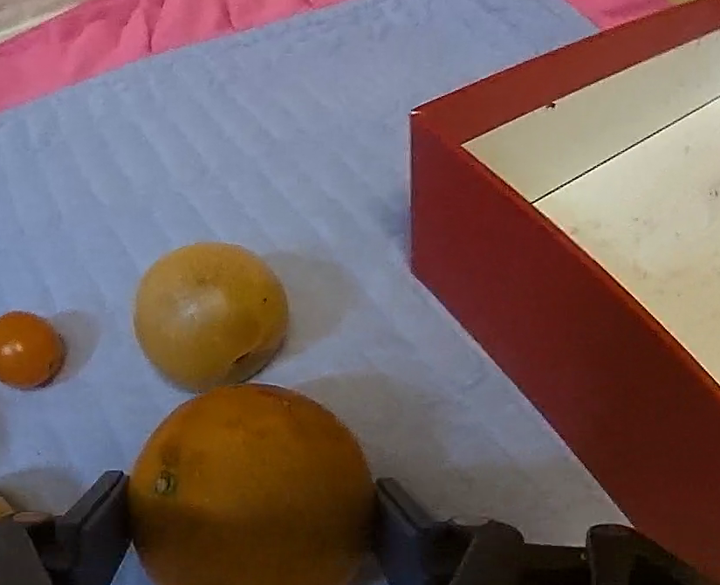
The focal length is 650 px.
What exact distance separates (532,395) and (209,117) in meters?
0.187

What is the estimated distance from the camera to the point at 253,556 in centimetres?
11.3

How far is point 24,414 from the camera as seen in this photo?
18.2cm

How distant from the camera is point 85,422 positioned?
0.182 meters

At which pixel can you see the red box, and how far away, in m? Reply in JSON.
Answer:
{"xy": [583, 344], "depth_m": 0.163}

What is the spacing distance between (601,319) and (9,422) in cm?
17.4

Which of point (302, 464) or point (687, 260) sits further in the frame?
point (687, 260)

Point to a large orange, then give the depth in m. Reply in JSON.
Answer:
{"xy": [250, 505], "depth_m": 0.114}

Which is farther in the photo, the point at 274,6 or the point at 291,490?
the point at 274,6

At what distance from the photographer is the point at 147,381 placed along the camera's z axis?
19.3 cm

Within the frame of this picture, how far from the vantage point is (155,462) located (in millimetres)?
121

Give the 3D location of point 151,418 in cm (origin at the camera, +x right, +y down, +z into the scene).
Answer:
(-6.2, 3.8, 18.5)

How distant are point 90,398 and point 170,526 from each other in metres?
0.088

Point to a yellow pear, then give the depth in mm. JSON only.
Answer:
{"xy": [208, 313], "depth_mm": 175}

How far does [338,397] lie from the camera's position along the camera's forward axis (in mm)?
194

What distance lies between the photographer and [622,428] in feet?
0.532

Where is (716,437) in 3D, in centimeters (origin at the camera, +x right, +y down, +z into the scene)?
(8.4, 3.2, 13.3)

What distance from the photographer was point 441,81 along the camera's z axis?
305 millimetres

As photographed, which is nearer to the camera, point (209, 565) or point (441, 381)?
point (209, 565)

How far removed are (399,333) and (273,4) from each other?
22.8cm
